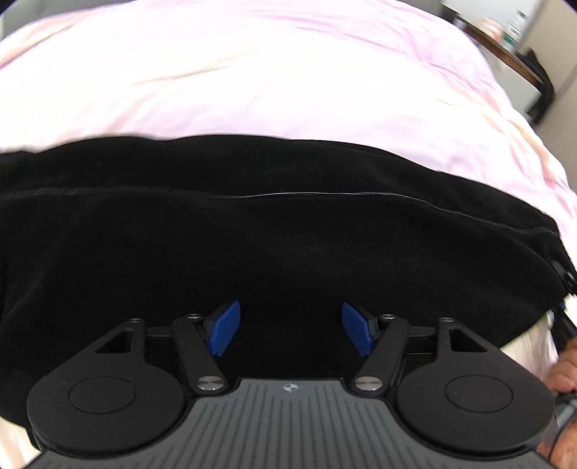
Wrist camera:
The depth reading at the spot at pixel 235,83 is 30 cm.
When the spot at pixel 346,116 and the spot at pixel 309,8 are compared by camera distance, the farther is the spot at pixel 309,8.
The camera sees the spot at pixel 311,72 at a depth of 34 cm.
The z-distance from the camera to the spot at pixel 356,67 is 38 cm.
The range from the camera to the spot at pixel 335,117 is 29 cm.
